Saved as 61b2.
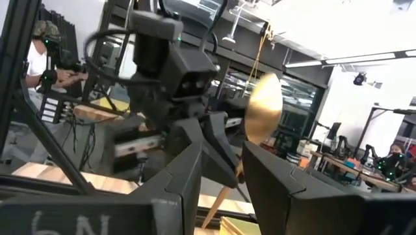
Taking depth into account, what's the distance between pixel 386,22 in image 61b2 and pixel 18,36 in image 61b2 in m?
4.17 m
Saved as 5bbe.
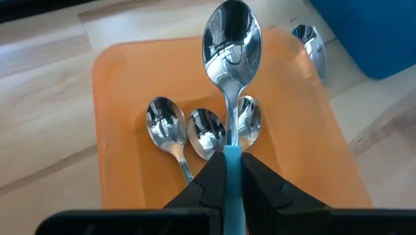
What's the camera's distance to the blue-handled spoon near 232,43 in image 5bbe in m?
0.11 m
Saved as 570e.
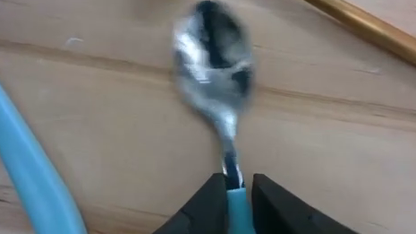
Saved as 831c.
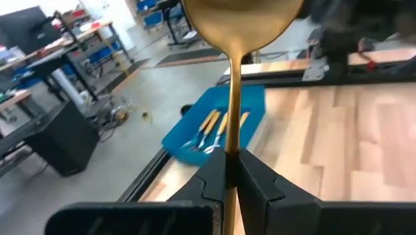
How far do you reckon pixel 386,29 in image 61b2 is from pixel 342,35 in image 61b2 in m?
0.71 m
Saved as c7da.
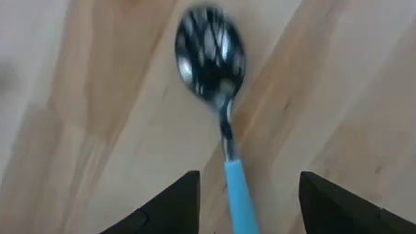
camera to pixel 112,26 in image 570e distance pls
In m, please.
0.12 m
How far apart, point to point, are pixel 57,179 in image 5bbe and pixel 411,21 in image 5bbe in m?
0.29 m
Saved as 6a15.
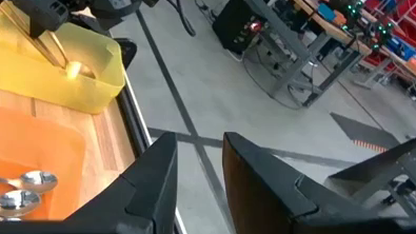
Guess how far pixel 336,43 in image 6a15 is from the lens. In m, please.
3.33 m
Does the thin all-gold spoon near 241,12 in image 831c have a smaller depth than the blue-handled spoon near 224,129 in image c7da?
yes
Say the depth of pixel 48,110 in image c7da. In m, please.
0.14 m
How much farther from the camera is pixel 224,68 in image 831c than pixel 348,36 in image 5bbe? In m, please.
2.88 m
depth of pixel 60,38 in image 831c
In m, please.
2.89 m
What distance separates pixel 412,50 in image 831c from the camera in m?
0.56 m
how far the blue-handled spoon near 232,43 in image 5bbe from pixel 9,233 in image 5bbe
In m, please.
0.18 m
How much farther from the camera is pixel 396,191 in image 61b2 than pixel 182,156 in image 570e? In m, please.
2.46 m
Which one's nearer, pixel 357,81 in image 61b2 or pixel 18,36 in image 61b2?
pixel 18,36 in image 61b2
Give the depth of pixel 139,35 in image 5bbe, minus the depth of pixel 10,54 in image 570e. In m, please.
0.09 m
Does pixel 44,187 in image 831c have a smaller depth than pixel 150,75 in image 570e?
no
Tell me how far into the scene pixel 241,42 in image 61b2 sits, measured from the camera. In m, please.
4.66 m
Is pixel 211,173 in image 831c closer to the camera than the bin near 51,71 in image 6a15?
yes
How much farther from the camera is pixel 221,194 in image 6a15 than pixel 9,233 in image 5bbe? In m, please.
1.81 m
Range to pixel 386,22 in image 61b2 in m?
3.05 m
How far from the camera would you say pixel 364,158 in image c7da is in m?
0.15 m
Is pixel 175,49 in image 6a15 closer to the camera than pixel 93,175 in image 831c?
no
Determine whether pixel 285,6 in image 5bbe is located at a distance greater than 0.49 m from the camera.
no
